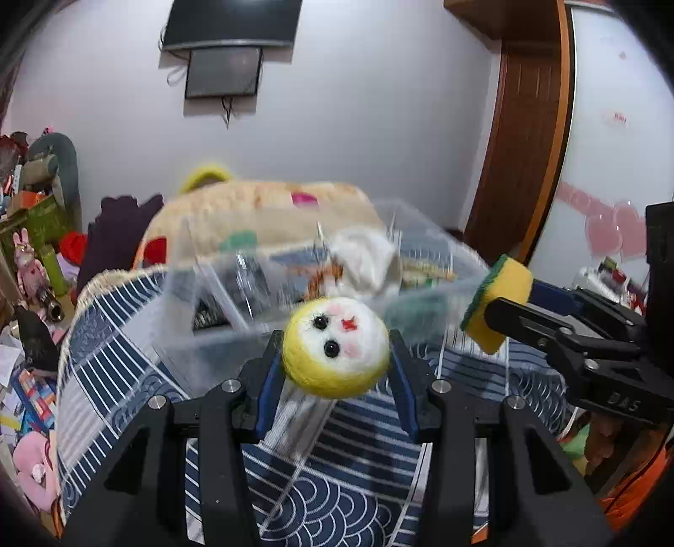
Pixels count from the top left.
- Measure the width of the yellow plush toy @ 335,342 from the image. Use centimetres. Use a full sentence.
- In reality, the yellow plush toy @ 335,342 is 4.4 cm wide.
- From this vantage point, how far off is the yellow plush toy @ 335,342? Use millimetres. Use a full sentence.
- Relative to the camera, the yellow plush toy @ 335,342 sits at a depth of 97 mm.
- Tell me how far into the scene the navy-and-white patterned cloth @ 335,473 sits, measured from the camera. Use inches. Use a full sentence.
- Relative to the camera, the navy-and-white patterned cloth @ 335,473 sits at a depth of 5.0 in.
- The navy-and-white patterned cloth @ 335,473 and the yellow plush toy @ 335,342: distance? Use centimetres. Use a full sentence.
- The distance from the navy-and-white patterned cloth @ 335,473 to the yellow plush toy @ 335,342 is 10.4 cm.
